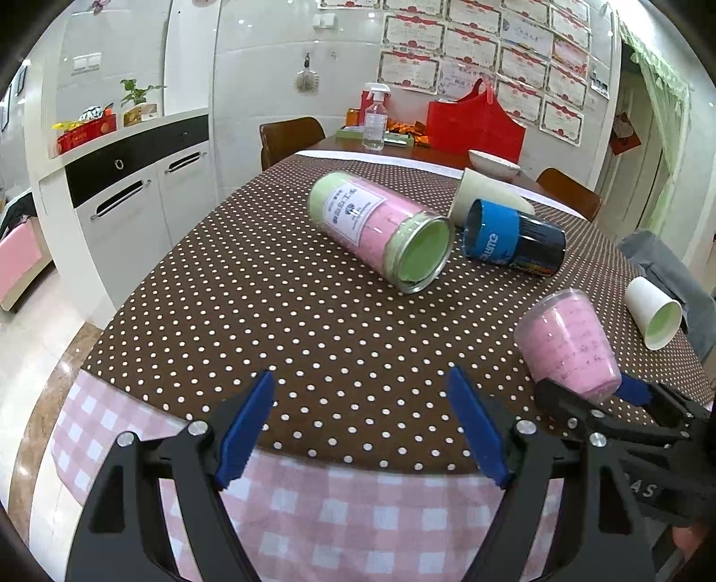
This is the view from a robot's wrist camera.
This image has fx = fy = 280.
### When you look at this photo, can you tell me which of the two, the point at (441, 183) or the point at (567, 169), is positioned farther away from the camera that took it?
point at (567, 169)

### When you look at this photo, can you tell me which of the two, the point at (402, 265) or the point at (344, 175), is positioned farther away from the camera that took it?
point at (344, 175)

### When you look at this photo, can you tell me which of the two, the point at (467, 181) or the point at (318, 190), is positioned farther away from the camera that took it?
point at (467, 181)

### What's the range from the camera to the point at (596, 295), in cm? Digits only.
26.9

